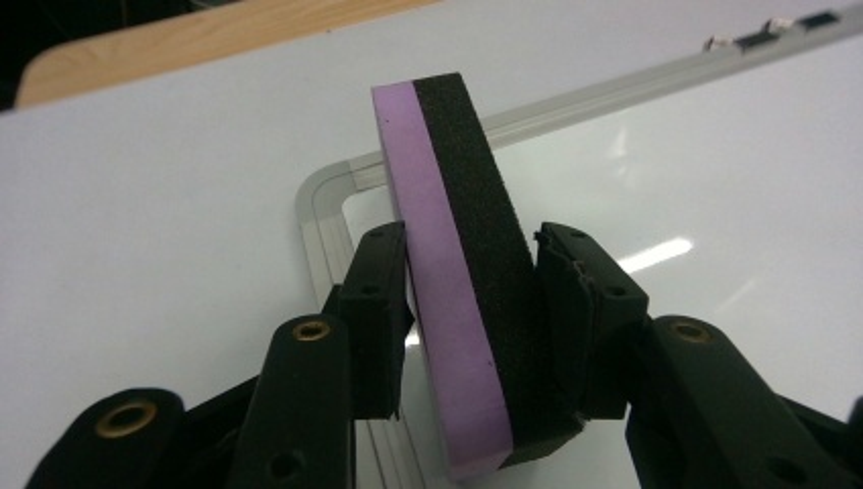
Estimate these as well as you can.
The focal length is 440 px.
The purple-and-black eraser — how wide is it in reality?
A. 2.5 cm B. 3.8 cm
A
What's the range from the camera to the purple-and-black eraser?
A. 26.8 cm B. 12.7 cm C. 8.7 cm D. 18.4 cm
C
